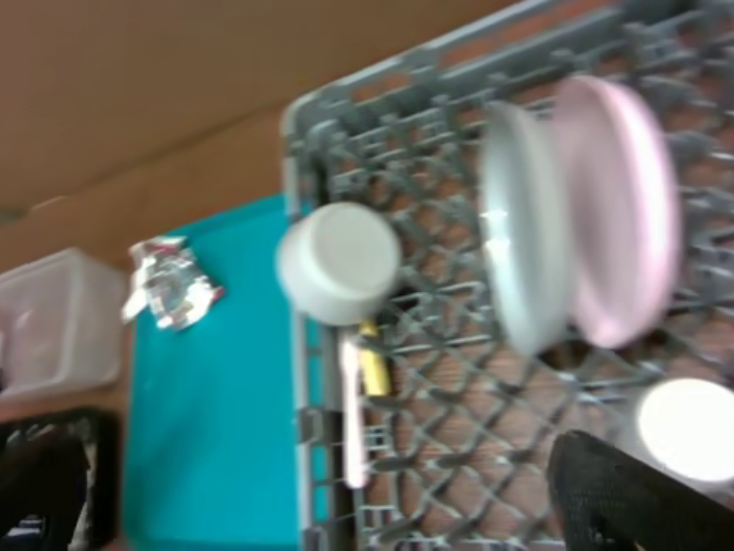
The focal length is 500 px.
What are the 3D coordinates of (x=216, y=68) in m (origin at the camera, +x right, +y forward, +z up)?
(-0.195, 0.623, 0.269)

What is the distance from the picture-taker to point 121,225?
2.528 feet

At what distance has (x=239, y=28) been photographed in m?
0.566

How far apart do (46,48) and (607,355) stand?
697 millimetres

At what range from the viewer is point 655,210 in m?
0.273

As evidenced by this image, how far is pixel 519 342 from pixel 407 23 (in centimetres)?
39.9

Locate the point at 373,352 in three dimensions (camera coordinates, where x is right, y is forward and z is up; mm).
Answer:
(5, 470, -72)

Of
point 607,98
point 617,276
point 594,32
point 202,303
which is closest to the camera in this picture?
point 607,98

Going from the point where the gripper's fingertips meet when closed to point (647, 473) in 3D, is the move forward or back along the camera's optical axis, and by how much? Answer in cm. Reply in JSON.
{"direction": "back", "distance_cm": 1.8}

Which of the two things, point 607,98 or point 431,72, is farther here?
point 431,72

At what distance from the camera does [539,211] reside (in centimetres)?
29.1

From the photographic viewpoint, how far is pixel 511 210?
434 mm

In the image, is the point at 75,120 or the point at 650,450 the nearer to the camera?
the point at 650,450

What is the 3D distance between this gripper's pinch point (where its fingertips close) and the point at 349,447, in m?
0.395

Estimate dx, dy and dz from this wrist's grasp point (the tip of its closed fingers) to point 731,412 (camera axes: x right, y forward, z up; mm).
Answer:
(215, 207, -43)

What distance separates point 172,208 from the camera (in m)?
0.727

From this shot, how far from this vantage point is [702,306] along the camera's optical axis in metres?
0.408

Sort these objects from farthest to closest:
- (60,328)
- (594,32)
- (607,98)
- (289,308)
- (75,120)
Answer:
(60,328) > (75,120) > (289,308) > (594,32) > (607,98)

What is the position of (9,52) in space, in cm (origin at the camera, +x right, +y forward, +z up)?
(-44.3, 56.8, 27.7)

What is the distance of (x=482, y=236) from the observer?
0.500 meters

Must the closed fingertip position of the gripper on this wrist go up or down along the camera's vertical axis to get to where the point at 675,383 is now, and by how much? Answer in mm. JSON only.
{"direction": "down", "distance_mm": 30}

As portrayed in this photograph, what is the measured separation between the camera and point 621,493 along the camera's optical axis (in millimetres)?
78

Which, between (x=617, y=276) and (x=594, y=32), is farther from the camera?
(x=594, y=32)

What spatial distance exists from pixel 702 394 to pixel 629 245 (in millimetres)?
98

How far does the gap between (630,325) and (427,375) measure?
0.706ft

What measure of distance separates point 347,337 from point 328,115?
0.802 ft

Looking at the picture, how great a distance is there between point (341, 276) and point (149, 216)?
45.4 centimetres
